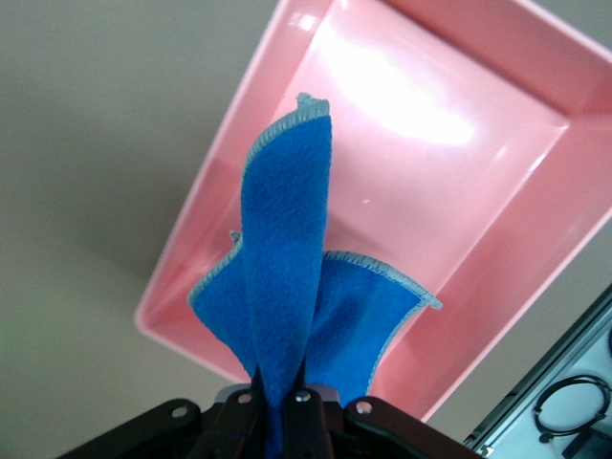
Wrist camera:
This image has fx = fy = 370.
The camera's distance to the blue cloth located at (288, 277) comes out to 0.133 m.
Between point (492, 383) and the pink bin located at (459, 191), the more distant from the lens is point (492, 383).
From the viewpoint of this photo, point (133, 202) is 0.368 m away.
